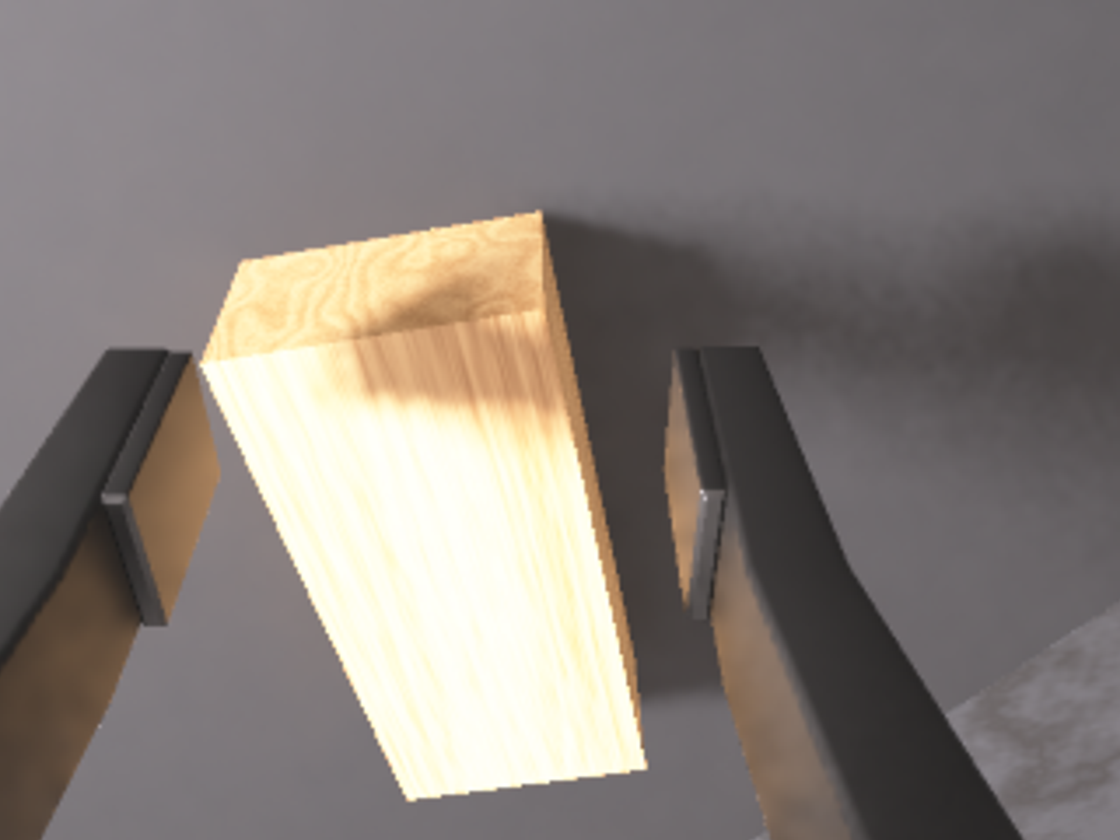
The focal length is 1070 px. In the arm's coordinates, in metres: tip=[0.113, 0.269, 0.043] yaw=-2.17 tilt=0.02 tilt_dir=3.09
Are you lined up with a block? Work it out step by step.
Block: pixel (439, 498)
Going straight down, the gripper lands at: (457, 221)
Offset right in the image ~ -0.003 m
Offset up in the image ~ -0.027 m
Image right, in the arm's axes = (cos(yaw), sin(yaw)) = (cos(-2.17), sin(-2.17)) = (-0.564, -0.826)
Image up, in the arm's axes = (-sin(yaw), cos(yaw)) = (0.826, -0.564)
Move = offset right * image right + offset up * image up = -0.003 * (-0.564, -0.826) + (-0.027) * (0.826, -0.564) = (-0.021, 0.018) m
Goal = tip + move = (0.113, 0.269) + (-0.021, 0.018) = (0.092, 0.287) m
Distance to move = sqrt((-0.021)**2 + 0.018**2) = 0.028 m
Lined up (within 0.02 m)? 0.028 >= 0.02, so no
